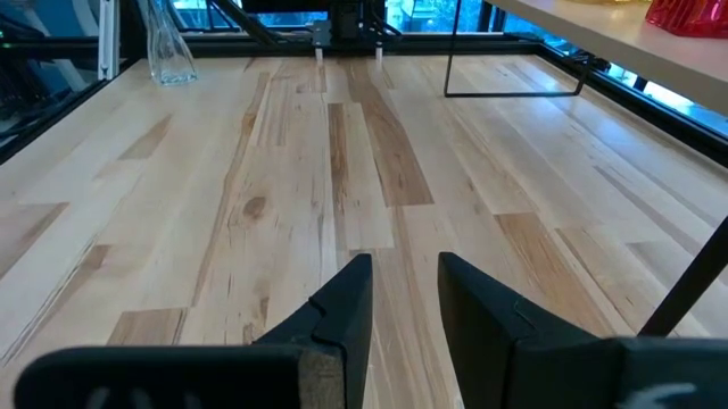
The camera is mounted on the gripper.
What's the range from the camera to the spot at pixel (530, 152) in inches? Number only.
15.8
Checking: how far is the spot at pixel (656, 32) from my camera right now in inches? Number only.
8.7
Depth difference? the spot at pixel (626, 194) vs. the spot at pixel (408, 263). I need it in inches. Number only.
2.9
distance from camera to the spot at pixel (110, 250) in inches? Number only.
10.5
